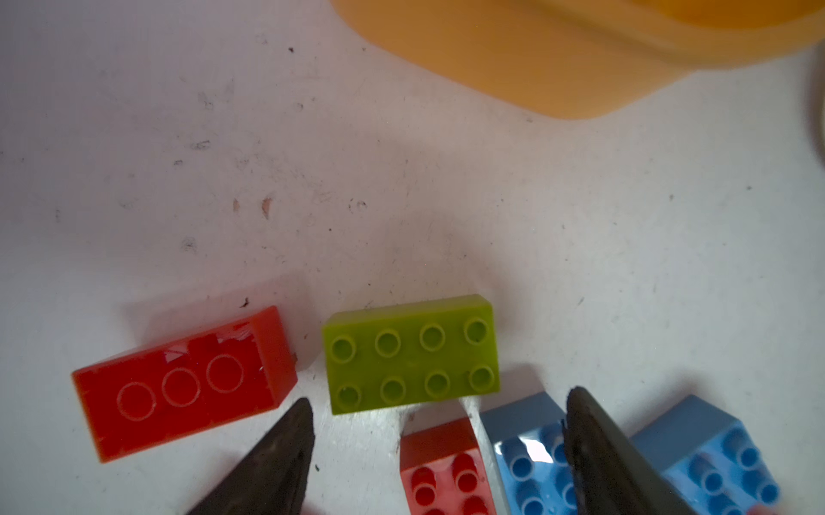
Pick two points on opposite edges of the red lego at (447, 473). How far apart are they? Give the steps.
Physical size: about 3.1 cm
Edges: (403, 486), (484, 464)
Apparent size = sqrt((484 - 403)^2 + (486 - 464)^2) = 84 px
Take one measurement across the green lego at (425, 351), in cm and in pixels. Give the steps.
Physical size: about 6.4 cm
Edges: (326, 365), (496, 342)
Apparent size = sqrt((496 - 326)^2 + (365 - 342)^2) = 172 px
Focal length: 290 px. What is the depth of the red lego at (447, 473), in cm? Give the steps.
Depth = focal length * physical size / apparent size = 290 * 3.1 / 84 = 10.7 cm
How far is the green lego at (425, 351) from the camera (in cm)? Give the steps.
Depth = focal length * physical size / apparent size = 290 * 6.4 / 172 = 10.8 cm
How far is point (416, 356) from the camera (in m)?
0.108
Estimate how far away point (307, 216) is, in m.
0.122
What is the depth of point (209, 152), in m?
0.120
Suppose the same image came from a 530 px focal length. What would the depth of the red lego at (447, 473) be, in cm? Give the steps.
Depth = focal length * physical size / apparent size = 530 * 3.1 / 84 = 19.6 cm
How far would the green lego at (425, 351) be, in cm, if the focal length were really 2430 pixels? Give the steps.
Depth = focal length * physical size / apparent size = 2430 * 6.4 / 172 = 90.4 cm
